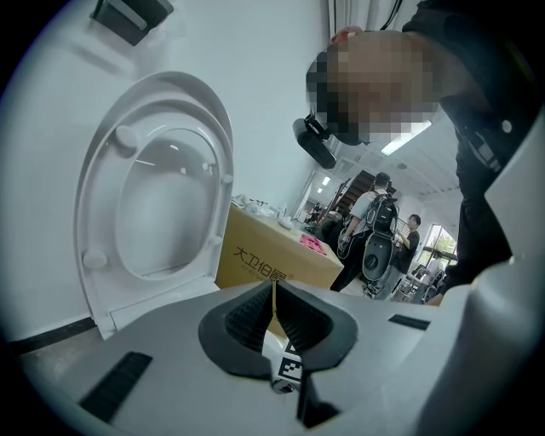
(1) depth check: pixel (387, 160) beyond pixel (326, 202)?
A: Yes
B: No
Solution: B
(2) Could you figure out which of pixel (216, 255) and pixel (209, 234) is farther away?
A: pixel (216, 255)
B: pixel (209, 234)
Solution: A
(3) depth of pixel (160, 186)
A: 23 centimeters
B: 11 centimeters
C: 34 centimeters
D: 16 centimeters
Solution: A
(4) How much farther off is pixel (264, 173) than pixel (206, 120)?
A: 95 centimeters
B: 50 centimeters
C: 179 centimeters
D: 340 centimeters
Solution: A
